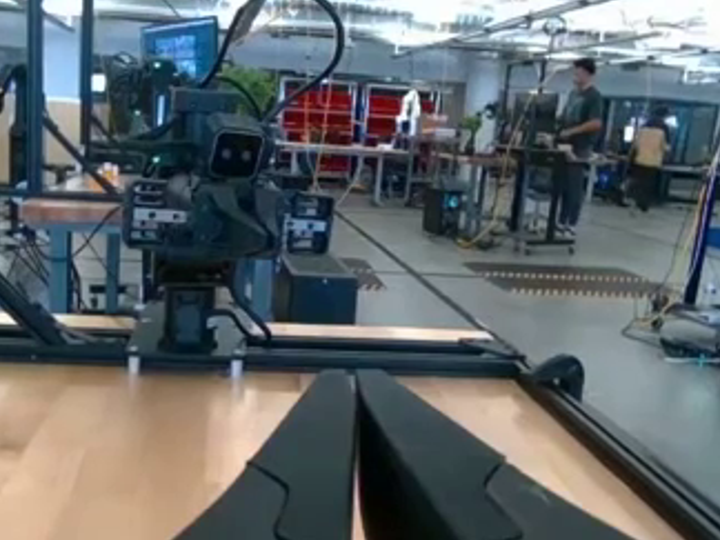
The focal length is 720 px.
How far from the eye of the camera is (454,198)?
209.24 inches

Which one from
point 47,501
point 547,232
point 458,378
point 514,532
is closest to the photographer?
point 514,532

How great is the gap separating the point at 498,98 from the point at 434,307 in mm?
1955

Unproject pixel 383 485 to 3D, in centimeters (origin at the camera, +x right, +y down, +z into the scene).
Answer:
(0.3, 2.8, 9.4)

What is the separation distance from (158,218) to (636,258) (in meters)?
5.006

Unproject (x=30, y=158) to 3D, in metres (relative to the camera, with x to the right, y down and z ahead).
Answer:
(-1.051, -0.354, 2.200)

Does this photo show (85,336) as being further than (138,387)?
Yes

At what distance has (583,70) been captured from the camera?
16.631 feet

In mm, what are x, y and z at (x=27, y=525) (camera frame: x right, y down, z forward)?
(-218, 168, 449)

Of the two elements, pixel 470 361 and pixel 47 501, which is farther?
pixel 470 361

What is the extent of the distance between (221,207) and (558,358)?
418 millimetres

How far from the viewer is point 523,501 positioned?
0.222 feet

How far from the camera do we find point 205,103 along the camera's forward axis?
65.5 cm

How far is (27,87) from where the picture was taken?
224.0cm

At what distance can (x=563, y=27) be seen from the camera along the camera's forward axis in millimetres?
5028

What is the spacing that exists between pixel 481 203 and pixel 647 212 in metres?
1.213

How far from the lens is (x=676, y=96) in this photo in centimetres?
529.9

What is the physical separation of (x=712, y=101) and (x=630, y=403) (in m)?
3.016

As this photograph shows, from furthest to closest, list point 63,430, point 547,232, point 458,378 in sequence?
point 547,232 > point 458,378 > point 63,430

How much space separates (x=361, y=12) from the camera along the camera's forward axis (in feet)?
15.616

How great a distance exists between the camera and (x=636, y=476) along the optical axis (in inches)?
23.28

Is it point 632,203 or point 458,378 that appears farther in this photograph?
point 632,203

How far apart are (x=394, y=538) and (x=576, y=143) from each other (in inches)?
212.29
